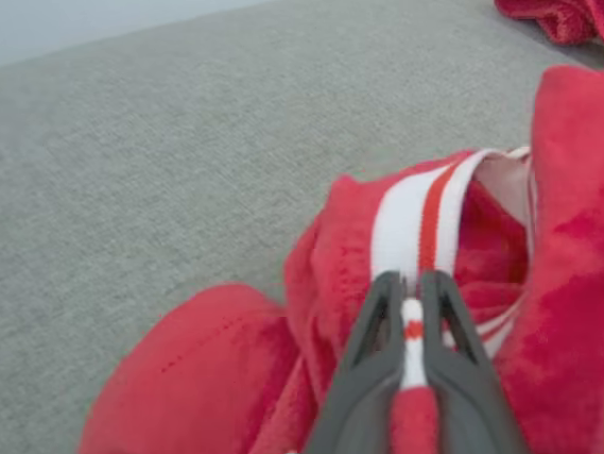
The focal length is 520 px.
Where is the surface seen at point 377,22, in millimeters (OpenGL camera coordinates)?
(53, 145, -365)

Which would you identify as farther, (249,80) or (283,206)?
(249,80)

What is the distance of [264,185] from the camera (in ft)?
0.731

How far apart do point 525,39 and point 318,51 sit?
0.506ft

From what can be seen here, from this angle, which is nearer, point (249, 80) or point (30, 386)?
point (30, 386)

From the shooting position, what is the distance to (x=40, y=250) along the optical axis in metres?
0.196

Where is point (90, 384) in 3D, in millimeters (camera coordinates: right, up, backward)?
(-57, -43, -158)

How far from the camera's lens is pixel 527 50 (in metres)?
0.338

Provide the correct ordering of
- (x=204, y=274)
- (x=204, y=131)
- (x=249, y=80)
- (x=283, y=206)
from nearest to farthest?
(x=204, y=274)
(x=283, y=206)
(x=204, y=131)
(x=249, y=80)

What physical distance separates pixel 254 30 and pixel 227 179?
0.164 meters

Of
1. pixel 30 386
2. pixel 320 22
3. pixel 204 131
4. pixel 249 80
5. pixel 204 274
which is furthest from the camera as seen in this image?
pixel 320 22

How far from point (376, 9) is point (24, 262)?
299 mm

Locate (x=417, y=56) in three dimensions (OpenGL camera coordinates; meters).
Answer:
(0.072, 0.107, -0.322)

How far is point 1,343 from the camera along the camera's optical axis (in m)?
0.168

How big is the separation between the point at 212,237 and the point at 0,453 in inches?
3.44

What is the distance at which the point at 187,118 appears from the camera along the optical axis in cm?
26.2

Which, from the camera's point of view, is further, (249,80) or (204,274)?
(249,80)

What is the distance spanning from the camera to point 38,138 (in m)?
0.250

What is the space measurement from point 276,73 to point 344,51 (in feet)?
0.174

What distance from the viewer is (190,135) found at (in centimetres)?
25.0

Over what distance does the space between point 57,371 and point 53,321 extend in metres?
0.019

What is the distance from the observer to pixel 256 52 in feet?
1.049

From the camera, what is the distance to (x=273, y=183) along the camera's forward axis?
0.734 ft
